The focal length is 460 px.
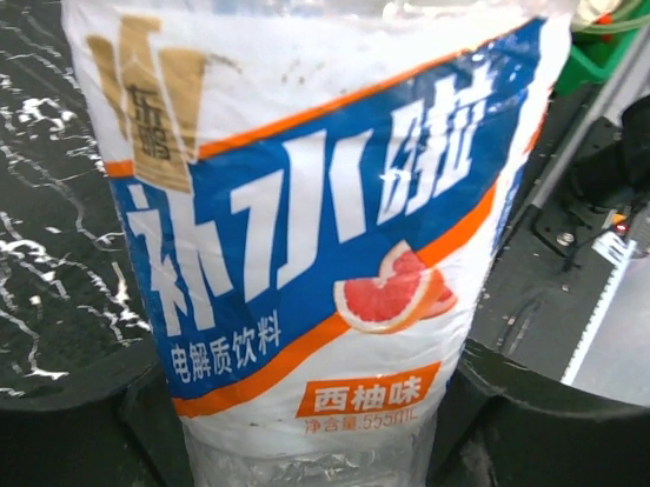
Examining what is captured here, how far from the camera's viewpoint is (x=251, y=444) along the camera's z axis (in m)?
0.08

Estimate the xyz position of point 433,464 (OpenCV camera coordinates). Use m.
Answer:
(0.026, 0.052, 0.107)

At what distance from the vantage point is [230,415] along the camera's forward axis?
7.9cm

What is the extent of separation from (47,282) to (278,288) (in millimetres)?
373

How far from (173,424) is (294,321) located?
0.169 feet

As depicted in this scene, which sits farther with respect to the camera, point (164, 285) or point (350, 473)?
point (350, 473)

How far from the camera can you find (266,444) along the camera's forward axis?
3.23 inches

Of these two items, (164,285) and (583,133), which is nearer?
(164,285)

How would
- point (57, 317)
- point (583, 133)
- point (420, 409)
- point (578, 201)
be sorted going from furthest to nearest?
point (583, 133) → point (578, 201) → point (57, 317) → point (420, 409)

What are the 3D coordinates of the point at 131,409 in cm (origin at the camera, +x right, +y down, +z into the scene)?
(-3.4, 2.9, 7.9)

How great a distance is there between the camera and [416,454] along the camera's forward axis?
9.4 cm

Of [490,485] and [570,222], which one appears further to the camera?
[570,222]

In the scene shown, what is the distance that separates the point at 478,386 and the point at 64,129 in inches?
17.00

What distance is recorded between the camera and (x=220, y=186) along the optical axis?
0.189ft

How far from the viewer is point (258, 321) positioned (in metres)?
0.07

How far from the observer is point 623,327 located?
0.50 meters

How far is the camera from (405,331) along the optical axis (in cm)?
7.1

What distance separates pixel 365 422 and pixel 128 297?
343 mm

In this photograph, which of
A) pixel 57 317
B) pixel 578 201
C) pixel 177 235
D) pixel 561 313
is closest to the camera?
pixel 177 235

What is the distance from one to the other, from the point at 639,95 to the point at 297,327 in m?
0.71

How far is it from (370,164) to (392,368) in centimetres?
3.6

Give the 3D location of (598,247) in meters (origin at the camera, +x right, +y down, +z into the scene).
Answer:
(0.309, 0.005, 0.518)

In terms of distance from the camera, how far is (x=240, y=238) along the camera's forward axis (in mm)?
61
